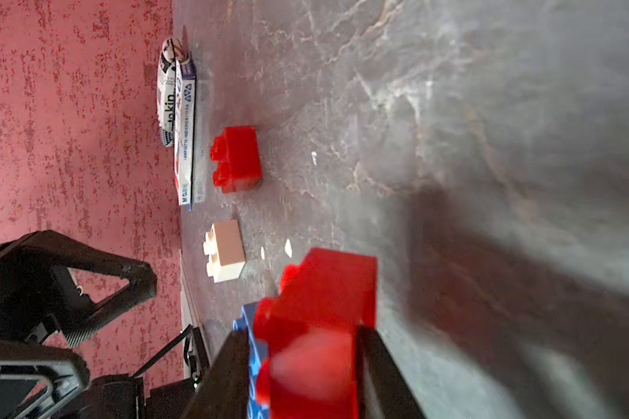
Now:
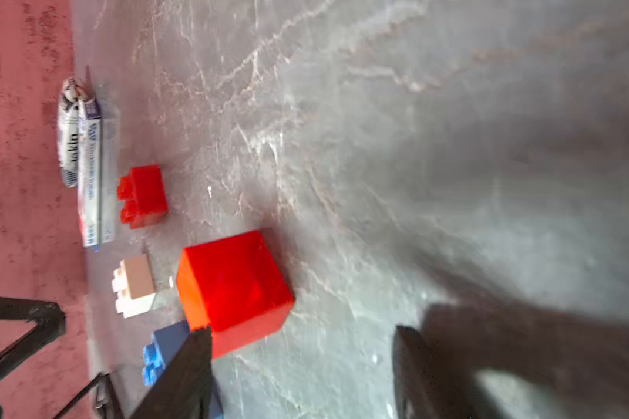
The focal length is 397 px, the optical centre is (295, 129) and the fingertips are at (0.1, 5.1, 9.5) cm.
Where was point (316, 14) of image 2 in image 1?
out of view
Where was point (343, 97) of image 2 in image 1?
[562, 15]
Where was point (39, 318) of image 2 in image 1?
[131, 277]
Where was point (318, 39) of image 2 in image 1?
out of view
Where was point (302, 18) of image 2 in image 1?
out of view
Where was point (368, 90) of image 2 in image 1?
out of view
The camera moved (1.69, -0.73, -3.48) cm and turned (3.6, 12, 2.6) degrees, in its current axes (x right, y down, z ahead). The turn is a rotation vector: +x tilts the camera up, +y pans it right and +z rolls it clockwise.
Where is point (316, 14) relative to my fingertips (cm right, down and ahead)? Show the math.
Same point in image 1: out of view, so can't triangulate
Estimated depth ~ 12.1 cm
Right of the camera ~ 0.6 cm
Down from the camera ~ -3.3 cm
From the fingertips = (right, down, depth) - fingertips = (0.6, -3.3, 12.1) - (0.1, 5.1, 9.5) = (0.5, -8.4, 2.6) cm
Between the fingers? no
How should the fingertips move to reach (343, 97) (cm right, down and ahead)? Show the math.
Same point in image 1: (562, 15)
Lens distortion: small
Without the rotation = (562, 15) rotated by (-3.6, -12, -2.6) degrees = (448, 43)
Parallax in x = 448 - 343 = 105 px
Pixels from centre = 448 - 295 = 153 px
Depth = (focal length * move right - pixels from centre * move ahead) / parallax = (397 * 1.69 - 153 * (-3.48)) / 105 = (670.93 - (-532.44)) / 105 = 1203.37 / 105 = 11.5 cm
Right of the camera = (x - centre x) * depth / focal length = (343 - 295) * 11.5 / 397 = 1.4 cm
Down from the camera = (y - centre y) * depth / focal length = (97 - 129) * 11.5 / 397 = -0.9 cm
From the fingertips = (right, down, depth) - fingertips = (1.4, -0.9, 11.5) - (0.1, 5.1, 9.5) = (1.3, -6.0, 2.0) cm
Between the fingers? no
